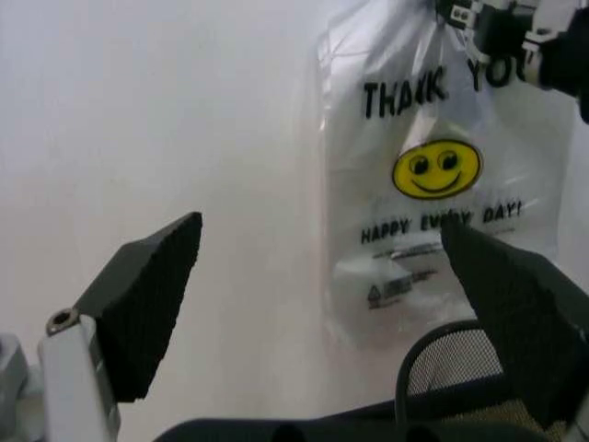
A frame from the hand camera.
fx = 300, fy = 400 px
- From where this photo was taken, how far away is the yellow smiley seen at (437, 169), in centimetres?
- 38.9 cm
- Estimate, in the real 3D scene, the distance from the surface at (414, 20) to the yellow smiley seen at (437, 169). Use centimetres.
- 14.1 cm
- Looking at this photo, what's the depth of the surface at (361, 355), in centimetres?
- 47.3 cm
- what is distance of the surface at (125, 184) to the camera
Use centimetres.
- 36.5 cm
